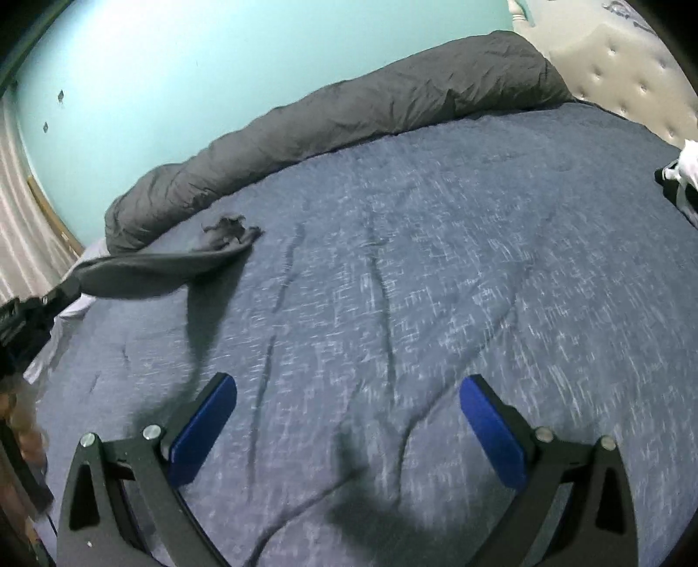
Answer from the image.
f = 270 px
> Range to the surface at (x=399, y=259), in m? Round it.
0.28 meters
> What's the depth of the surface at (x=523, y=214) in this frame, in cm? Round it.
26 centimeters
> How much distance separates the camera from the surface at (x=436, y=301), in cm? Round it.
23 centimeters
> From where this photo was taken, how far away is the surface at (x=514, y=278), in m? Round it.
0.21 meters
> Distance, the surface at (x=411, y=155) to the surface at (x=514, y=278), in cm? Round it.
40 centimeters
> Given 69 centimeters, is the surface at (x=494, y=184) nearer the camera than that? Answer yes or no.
yes
